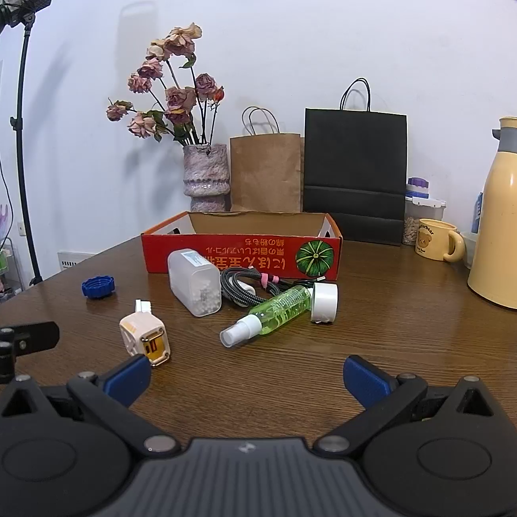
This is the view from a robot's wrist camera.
### Would light from a torch held at the blue lid at (98, 287) have to travel right or left across the picture to reach the mug at (436, 240)?
right

### If the cream plug adapter at (146, 336) is going to bump into the green spray bottle at (271, 312) by moving sideways, it has to move which way in the picture, right or left?
right

### Trimming the picture from its left side, which would disappear sooner: the cream plug adapter at (146, 336) or the green spray bottle at (271, 312)?
the cream plug adapter

